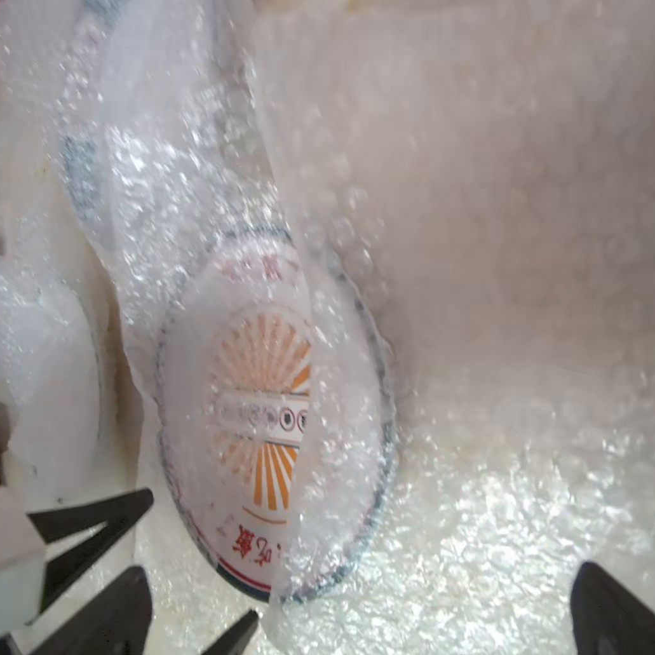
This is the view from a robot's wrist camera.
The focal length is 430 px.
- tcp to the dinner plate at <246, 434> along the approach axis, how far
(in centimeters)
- roughly 13.8 centimeters
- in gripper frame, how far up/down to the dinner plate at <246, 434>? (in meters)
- down: 0.060 meters
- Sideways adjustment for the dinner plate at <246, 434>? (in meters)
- left: 0.061 meters
